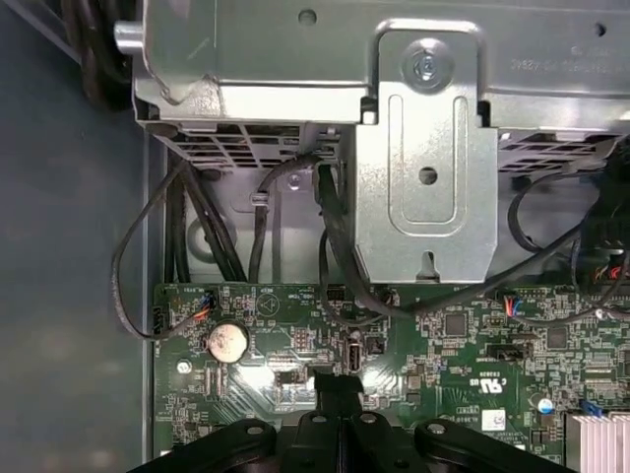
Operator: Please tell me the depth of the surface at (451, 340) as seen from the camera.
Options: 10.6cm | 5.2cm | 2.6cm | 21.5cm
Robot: 21.5cm
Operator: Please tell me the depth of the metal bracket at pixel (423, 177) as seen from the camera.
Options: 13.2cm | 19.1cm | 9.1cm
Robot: 13.2cm
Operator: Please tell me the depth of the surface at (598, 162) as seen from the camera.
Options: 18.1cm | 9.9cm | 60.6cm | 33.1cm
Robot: 18.1cm
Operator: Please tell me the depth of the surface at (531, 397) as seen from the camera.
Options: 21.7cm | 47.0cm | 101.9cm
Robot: 21.7cm
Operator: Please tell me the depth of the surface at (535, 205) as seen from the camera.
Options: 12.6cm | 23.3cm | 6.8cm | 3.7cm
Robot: 23.3cm
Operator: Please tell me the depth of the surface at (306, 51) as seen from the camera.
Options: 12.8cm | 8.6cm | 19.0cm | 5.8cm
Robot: 12.8cm
